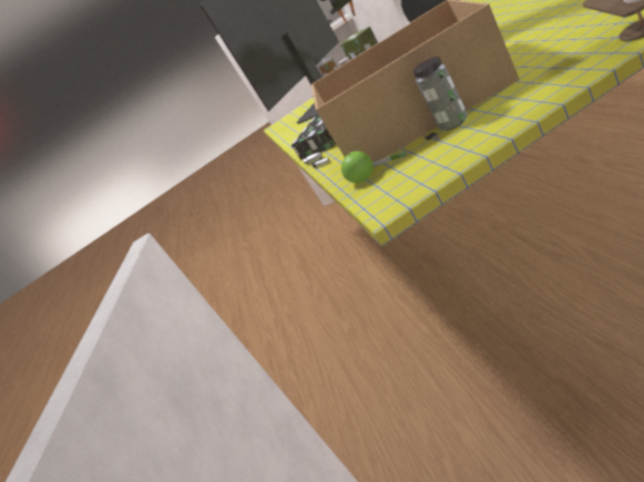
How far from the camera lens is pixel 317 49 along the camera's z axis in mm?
1934

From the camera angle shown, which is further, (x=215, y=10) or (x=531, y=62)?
(x=215, y=10)

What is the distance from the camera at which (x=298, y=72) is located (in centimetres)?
182.1

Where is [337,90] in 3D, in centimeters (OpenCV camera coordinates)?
(4.1, -39.9, 139.3)

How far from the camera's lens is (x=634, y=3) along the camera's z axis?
0.899 metres

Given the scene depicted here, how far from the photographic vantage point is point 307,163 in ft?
4.675

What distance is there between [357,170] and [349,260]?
45.88 inches

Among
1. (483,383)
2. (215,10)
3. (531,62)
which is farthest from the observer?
(215,10)

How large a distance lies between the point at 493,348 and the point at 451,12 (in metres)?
0.876

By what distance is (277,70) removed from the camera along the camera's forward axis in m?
1.735

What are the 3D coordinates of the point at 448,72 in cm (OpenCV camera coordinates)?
(26.3, -35.1, 110.0)

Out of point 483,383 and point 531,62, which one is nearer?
point 531,62

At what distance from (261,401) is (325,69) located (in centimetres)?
245.2

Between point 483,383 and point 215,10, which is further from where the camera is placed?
point 215,10

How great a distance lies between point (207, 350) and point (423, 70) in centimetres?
83.9

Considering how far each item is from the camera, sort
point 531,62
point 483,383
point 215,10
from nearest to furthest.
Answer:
point 531,62
point 483,383
point 215,10

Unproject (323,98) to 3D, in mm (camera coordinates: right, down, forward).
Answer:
(3, -380, 1400)

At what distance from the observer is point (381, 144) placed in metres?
1.161

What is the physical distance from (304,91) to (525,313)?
1557 millimetres

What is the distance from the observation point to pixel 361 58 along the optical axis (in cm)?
136.0

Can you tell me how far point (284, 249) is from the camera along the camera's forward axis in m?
2.694

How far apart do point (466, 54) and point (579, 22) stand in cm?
32.4

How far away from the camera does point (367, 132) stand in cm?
114.7
